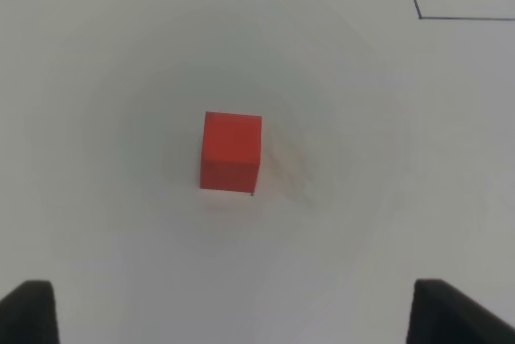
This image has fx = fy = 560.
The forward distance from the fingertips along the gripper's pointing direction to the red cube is 0.226 meters.
